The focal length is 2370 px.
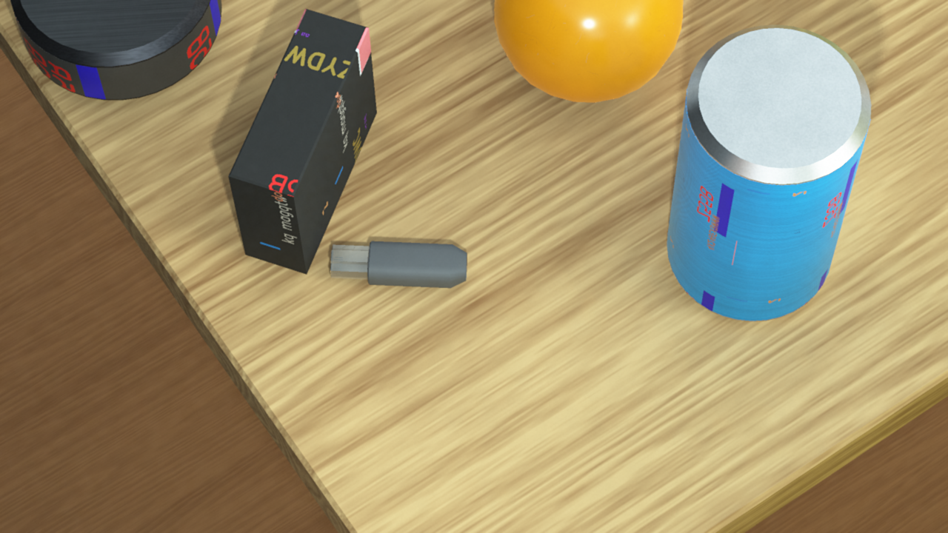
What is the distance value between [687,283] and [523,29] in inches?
4.71

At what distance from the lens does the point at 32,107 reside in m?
1.969

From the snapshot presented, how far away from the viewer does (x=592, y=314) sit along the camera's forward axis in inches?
37.13

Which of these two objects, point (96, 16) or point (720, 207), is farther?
point (96, 16)

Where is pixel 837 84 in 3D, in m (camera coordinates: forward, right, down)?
(0.847, 0.130, -0.065)

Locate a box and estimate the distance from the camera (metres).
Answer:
[304,141], 0.902 metres

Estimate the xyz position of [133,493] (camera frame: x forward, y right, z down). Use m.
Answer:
(1.815, -0.260, 0.174)

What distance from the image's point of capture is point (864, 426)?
92.1cm

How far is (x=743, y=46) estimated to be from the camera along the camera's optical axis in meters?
0.855

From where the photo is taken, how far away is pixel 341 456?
917mm

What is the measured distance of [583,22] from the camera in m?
0.929

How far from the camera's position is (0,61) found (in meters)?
1.989

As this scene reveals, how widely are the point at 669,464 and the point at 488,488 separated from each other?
70mm

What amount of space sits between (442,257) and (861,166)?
178 mm

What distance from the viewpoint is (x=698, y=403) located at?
925 mm

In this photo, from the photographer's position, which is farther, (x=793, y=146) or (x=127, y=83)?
(x=127, y=83)

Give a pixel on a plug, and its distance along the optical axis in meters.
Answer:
(401, 263), 0.939 meters

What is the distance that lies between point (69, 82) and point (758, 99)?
300 millimetres

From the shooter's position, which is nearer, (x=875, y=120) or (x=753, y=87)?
(x=753, y=87)
